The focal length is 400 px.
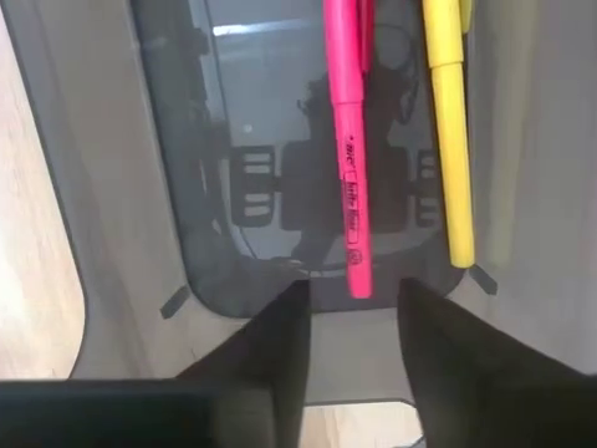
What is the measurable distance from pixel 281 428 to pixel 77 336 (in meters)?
0.168

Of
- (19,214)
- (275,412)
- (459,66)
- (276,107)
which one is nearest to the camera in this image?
(275,412)

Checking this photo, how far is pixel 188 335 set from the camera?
18.9 centimetres

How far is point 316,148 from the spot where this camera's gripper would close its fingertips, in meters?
0.071

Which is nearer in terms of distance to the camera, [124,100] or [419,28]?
[419,28]

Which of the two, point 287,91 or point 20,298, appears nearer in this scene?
point 287,91

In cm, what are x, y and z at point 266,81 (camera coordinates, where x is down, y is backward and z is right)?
(-5.4, -15.4, -1.2)

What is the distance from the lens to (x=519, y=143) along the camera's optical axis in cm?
14.9

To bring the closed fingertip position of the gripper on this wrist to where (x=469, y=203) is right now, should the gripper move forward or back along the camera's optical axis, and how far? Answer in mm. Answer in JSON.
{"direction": "forward", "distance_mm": 41}

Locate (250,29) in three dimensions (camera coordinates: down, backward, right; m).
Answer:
(-0.072, -0.149, -0.017)

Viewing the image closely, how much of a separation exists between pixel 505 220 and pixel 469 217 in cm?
1.9

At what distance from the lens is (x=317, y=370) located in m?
0.186

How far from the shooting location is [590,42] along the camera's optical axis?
13.8cm

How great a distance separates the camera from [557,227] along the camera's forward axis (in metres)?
0.157

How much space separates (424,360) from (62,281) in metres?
0.169

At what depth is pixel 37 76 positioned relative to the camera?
16.3cm

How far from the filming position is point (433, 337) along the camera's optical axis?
7.8cm

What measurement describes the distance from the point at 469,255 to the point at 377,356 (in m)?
0.063

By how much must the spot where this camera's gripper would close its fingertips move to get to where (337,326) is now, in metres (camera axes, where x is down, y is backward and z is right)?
(0.026, -0.070, 0.002)

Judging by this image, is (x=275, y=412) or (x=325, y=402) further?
(x=325, y=402)

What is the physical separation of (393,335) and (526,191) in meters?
0.082

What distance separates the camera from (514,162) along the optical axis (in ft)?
0.497

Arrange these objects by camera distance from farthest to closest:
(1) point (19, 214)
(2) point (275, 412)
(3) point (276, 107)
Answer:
(1) point (19, 214)
(3) point (276, 107)
(2) point (275, 412)

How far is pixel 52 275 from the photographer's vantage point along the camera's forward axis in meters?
0.186

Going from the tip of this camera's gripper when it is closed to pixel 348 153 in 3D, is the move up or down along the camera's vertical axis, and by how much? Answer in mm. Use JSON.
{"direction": "up", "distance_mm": 43}

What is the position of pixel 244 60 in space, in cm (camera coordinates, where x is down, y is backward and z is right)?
(-6.2, -15.3, -2.0)
